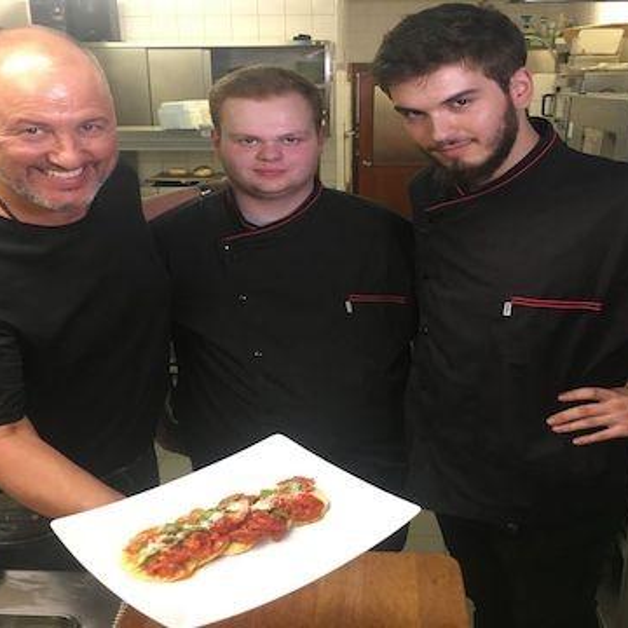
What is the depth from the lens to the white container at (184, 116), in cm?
438.7
